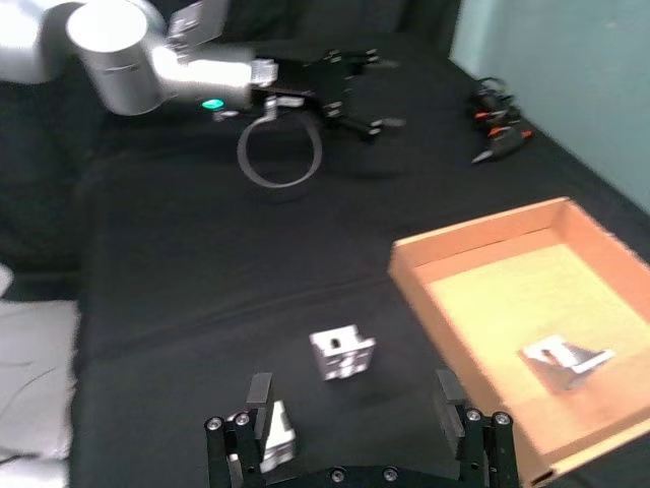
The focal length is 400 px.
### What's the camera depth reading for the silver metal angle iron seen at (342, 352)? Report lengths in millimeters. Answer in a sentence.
By my estimate, the silver metal angle iron seen at (342, 352) is 276 millimetres from the camera.

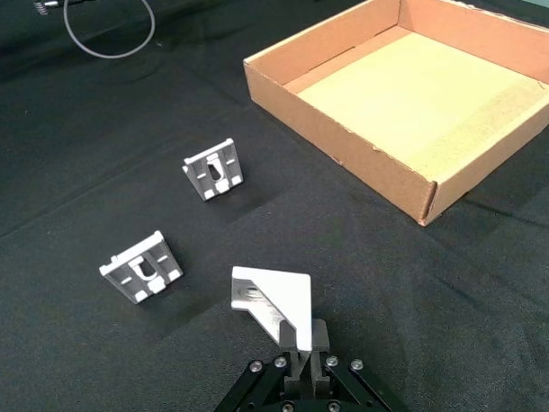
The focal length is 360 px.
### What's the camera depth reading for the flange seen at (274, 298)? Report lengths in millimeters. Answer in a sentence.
By my estimate, the flange seen at (274, 298) is 149 millimetres from the camera.

